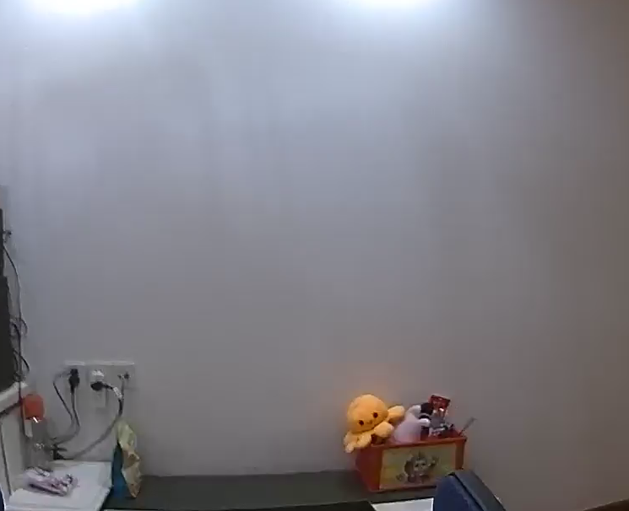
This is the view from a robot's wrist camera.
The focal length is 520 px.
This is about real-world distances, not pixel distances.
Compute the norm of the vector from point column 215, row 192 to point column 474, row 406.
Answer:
1.12 m
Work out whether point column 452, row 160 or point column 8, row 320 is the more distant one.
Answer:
Point column 452, row 160
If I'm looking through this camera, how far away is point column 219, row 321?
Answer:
1.57 m
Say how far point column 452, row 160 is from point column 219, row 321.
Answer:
0.95 m
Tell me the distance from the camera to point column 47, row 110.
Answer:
1.52 m
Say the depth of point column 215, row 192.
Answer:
1.59 m
